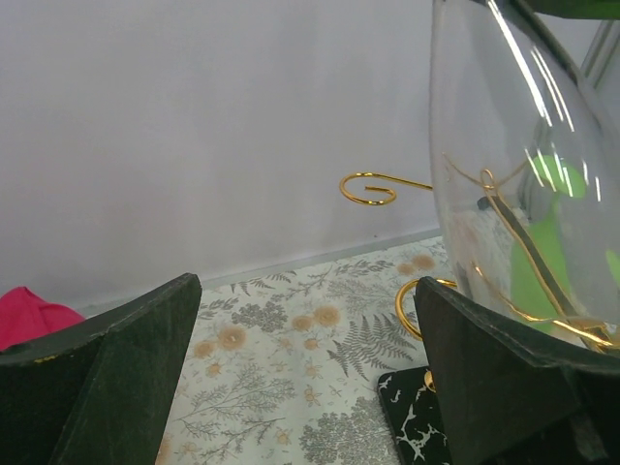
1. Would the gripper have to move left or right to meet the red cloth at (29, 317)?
left
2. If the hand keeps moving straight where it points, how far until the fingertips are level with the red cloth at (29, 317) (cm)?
11.2
